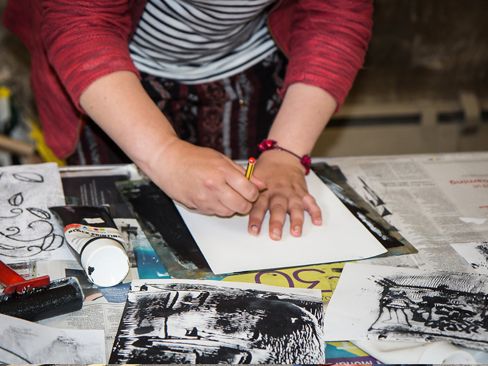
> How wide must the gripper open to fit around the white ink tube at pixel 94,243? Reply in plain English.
It measures about 0.057 m.
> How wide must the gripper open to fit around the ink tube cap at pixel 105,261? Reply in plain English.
It measures about 0.055 m.
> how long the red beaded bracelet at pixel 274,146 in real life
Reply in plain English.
0.075 m, roughly.
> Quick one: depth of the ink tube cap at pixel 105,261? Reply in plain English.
Around 0.759 m.
